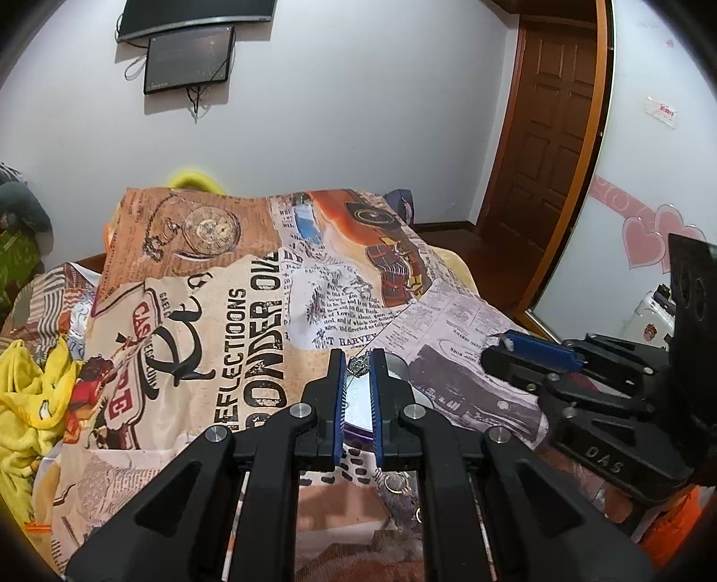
Prompt: Find which of the spot at pixel 143,162 and the spot at pixel 562,418 lies farther from the camera.
Response: the spot at pixel 143,162

Prompt: Relative to the camera, is the spot at pixel 255,149 nearer than the spot at pixel 475,440? (yes/no)
Response: no

Prompt: Which one is more distant from the lens: the spot at pixel 356,232 or the spot at pixel 549,258?
Response: the spot at pixel 549,258

Prompt: Camera-to-spot at pixel 561,323 range in cm?
Response: 104 centimeters

